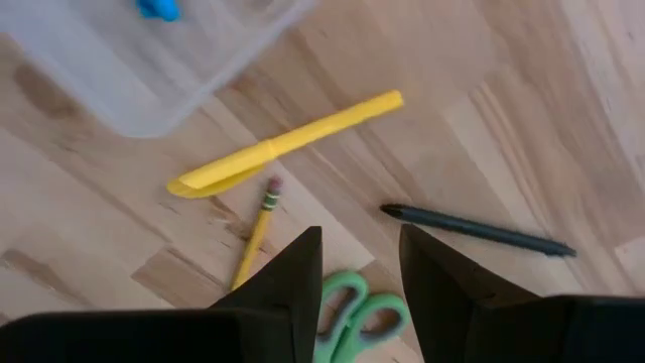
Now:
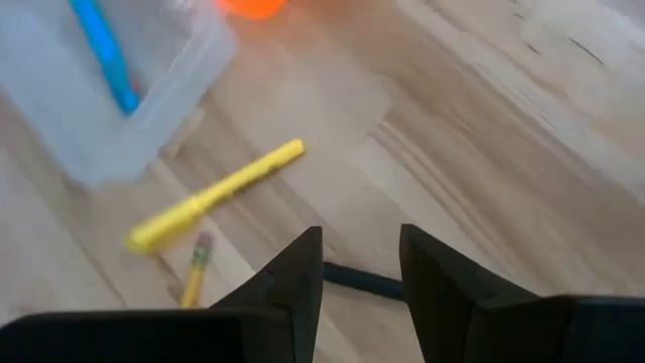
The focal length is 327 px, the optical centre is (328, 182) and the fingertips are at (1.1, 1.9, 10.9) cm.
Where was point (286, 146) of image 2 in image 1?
[380, 99]
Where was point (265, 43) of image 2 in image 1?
out of view
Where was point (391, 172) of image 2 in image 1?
[476, 131]
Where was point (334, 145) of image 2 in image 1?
[429, 99]
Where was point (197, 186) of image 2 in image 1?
[261, 126]
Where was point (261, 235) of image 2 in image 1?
[339, 180]
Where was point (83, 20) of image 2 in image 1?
out of view
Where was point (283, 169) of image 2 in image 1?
[370, 117]
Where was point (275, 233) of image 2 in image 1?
[354, 178]
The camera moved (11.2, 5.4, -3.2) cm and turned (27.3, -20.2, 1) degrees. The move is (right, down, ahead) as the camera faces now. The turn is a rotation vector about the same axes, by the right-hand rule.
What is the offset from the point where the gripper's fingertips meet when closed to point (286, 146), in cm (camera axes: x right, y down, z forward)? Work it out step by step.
In image 1: (380, 99)
Lens distortion: small
Corrected for the turn = (380, 99) rotated by (-27.3, 20.2, -1) degrees = (512, 257)
Disparity in x = 512 − 286 = 226 px
Pixels from centre = 512 − 328 = 184 px
Depth = (focal length × move right − pixels from centre × move ahead) / disparity = (327 × 11.2 − 184 × (-3.2)) / 226 = (3662.4 − (-588.8)) / 226 = 4251.2 / 226 = 18.8 cm
Right of the camera = (x − centre x) × depth / focal length = (286 − 328) × 18.8 / 327 = -2.4 cm
Down from the camera = (y − centre y) × depth / focal length = (146 − 182) × 18.8 / 327 = -2.1 cm
Offset = (right, down, depth) − fingertips = (-2.4, -2.1, 18.8) − (1.1, 1.9, 10.9) = (-3.5, -4.0, 7.9) cm
Between the fingers? no
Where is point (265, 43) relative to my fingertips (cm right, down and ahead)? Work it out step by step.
In image 1: out of view, so can't triangulate
Depth by eye ≈ 19.8 cm
Right of the camera = (x − centre x) × depth / focal length = (265 − 328) × 19.8 / 327 = -3.8 cm
Down from the camera = (y − centre y) × depth / focal length = (43 − 182) × 19.8 / 327 = -8.4 cm
Offset = (right, down, depth) − fingertips = (-3.8, -8.4, 19.8) − (1.1, 1.9, 10.9) = (-4.9, -10.3, 8.9) cm
Between the fingers? no
